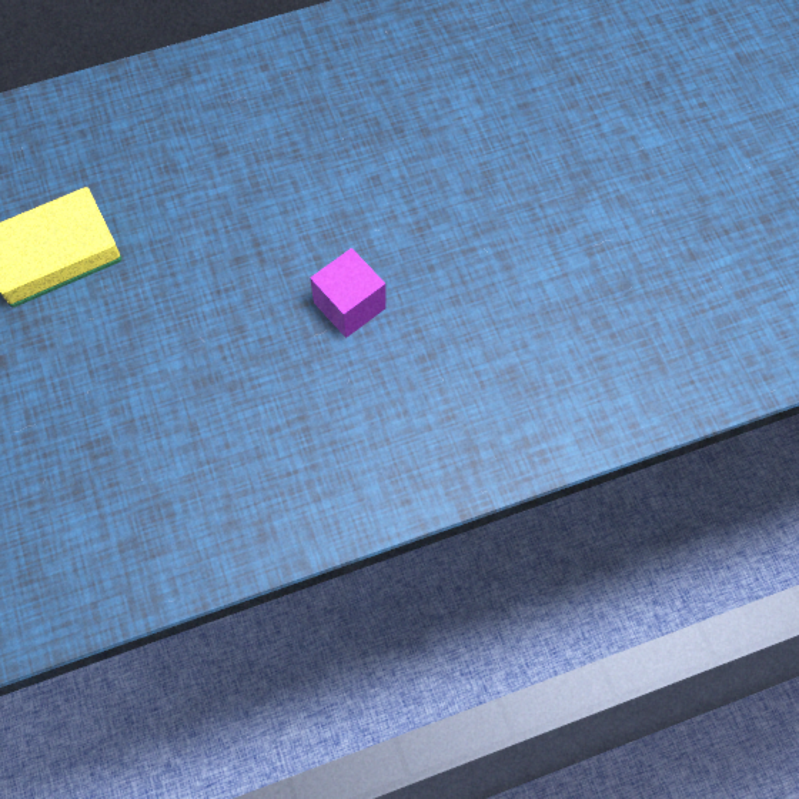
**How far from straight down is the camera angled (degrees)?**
approx. 23 degrees

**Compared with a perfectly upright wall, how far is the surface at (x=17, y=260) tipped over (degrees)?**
approx. 90 degrees

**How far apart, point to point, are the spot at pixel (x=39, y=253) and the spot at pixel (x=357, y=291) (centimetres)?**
approx. 27.3cm

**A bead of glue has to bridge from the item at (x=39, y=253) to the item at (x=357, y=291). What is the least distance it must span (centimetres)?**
approx. 17.3cm

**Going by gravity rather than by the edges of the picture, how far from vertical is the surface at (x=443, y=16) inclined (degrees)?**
approx. 90 degrees

